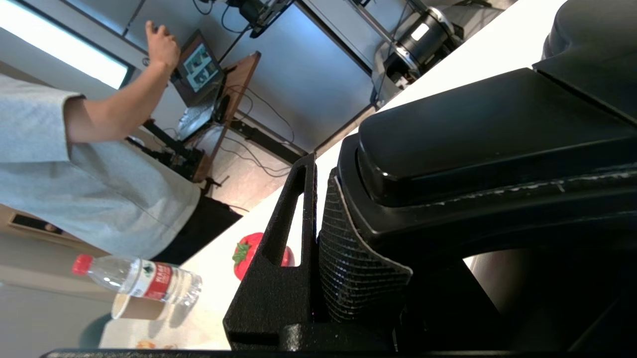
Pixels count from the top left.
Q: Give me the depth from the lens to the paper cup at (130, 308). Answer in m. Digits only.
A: 0.63
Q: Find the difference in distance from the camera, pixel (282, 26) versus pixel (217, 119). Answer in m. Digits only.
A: 0.34
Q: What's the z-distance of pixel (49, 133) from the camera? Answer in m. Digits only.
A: 0.65
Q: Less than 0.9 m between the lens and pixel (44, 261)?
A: no
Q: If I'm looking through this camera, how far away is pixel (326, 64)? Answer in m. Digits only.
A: 1.66
